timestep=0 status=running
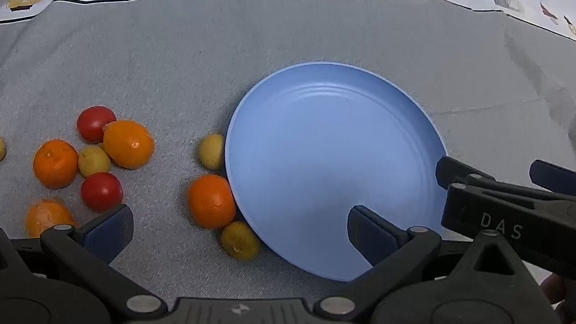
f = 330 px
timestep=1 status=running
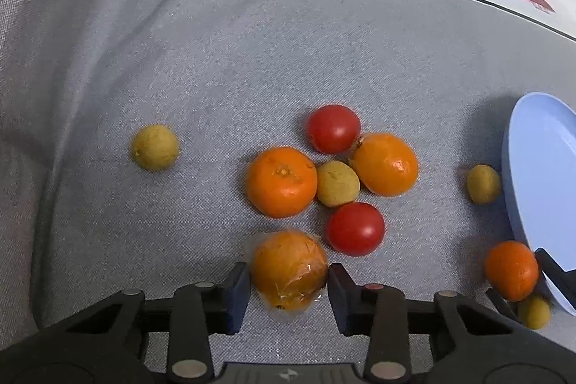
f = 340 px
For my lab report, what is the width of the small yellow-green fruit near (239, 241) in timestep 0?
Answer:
Just about 2.9 centimeters.
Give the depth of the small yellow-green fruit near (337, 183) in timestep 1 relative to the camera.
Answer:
It's about 18.7 centimeters away.
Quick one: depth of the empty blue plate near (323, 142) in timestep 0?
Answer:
That's 28.1 centimeters.
